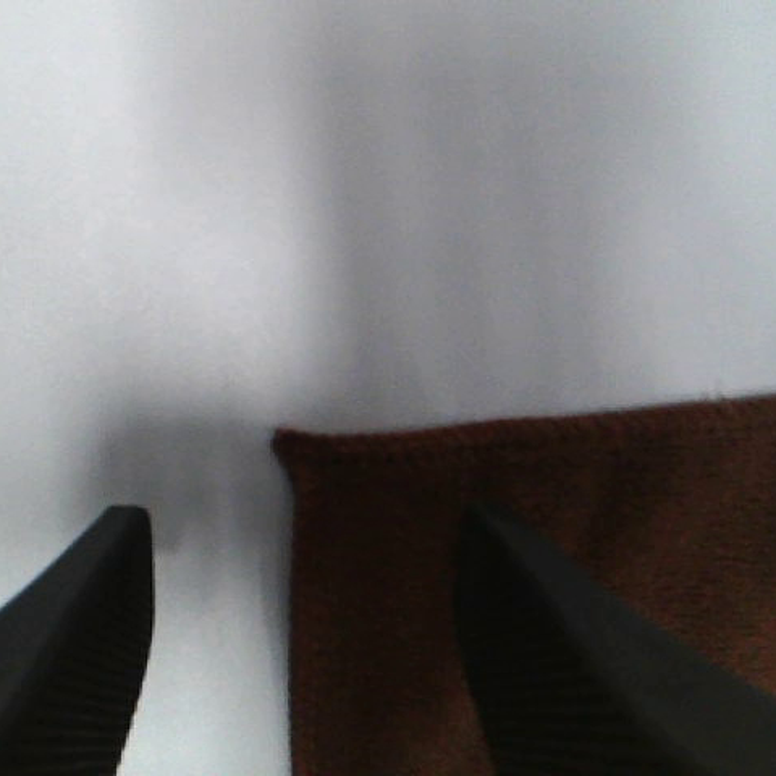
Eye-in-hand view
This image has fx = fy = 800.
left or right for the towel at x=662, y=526 right
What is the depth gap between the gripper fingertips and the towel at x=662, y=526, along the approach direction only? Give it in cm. approximately 1.2 centimeters
